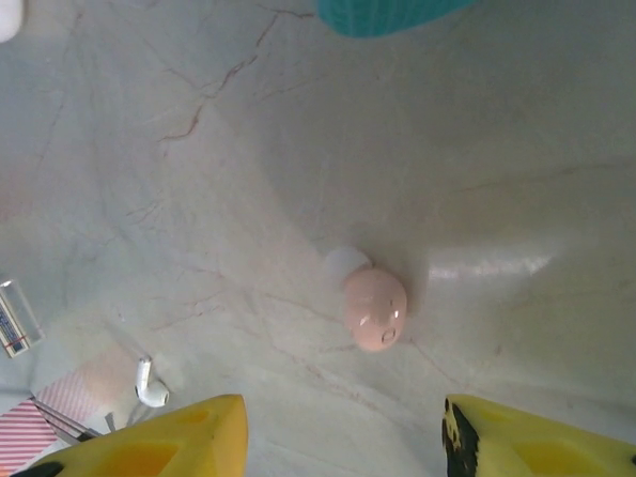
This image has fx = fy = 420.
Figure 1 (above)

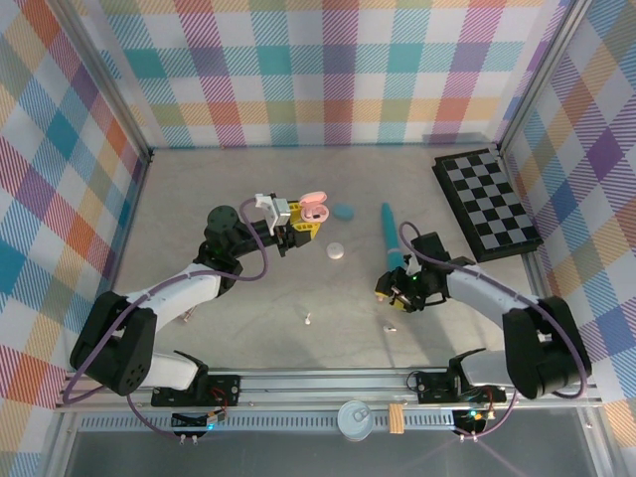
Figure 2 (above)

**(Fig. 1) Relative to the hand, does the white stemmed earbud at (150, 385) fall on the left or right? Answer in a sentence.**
The lateral correction needed for the white stemmed earbud at (150, 385) is to the left.

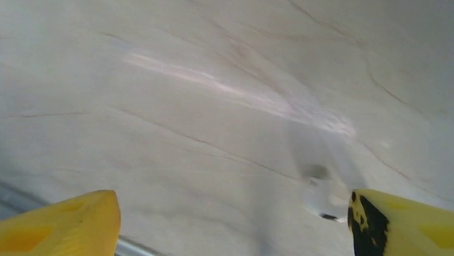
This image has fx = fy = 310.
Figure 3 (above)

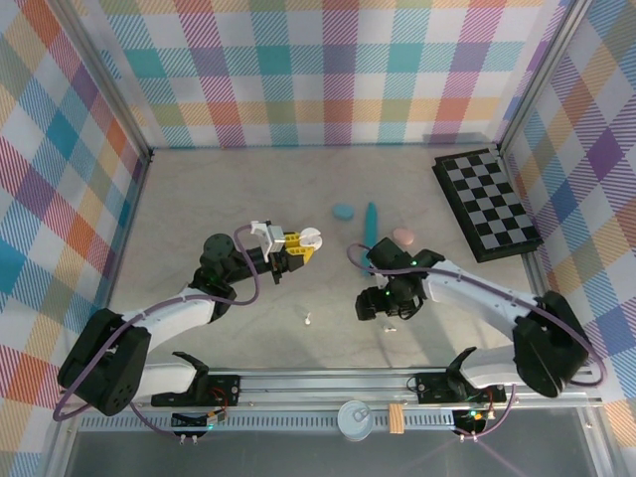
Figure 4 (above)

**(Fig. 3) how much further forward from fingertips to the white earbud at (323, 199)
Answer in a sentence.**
Along where the gripper points, the separation between its tips and the white earbud at (323, 199) is 1.6 inches.

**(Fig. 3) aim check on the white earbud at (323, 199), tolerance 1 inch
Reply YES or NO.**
NO.

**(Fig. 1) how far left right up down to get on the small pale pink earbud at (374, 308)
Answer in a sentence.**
The lateral and vertical move bringing the gripper in line with the small pale pink earbud at (374, 308) is 0.3 inches to the right and 0.6 inches up.

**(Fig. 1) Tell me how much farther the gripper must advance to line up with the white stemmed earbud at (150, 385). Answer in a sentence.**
Depth-wise, along the approach, the white stemmed earbud at (150, 385) lies in front of the fingers by 4.8 inches.

